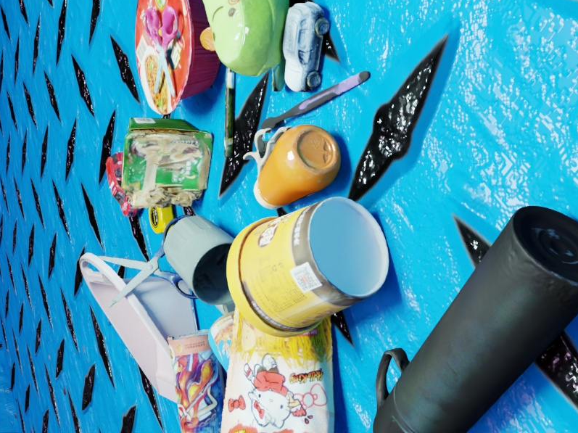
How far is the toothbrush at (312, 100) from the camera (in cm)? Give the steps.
Edge pixels: (261, 129), (370, 73)
Actual span across the line of sight ≈ 12.6 cm
Span in pixels = sqrt((370 - 261)^2 + (129 - 73)^2) = 123 px
Focal length ≈ 670 px
Distance = focal length * actual span / span in pixels = 670 * 12.6 / 123 = 68.6 cm
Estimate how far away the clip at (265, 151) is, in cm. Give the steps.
Edge pixels: (288, 126), (257, 171)
Actual span across the line of sight ≈ 6.1 cm
Span in pixels = sqrt((288 - 257)^2 + (171 - 126)^2) = 55 px
Distance = focal length * actual span / span in pixels = 670 * 6.1 / 55 = 74.3 cm
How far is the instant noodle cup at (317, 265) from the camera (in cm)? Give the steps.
Edge pixels: (230, 293), (387, 244)
Actual span across the line of sight ≈ 15.3 cm
Span in pixels = sqrt((387 - 230)^2 + (293 - 244)^2) = 164 px
Distance = focal length * actual span / span in pixels = 670 * 15.3 / 164 = 62.5 cm
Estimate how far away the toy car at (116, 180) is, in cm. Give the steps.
Edge pixels: (114, 153), (131, 217)
Actual span across the line of sight ≈ 11.6 cm
Span in pixels = sqrt((131 - 114)^2 + (217 - 153)^2) = 66 px
Distance = focal length * actual span / span in pixels = 670 * 11.6 / 66 = 117.8 cm
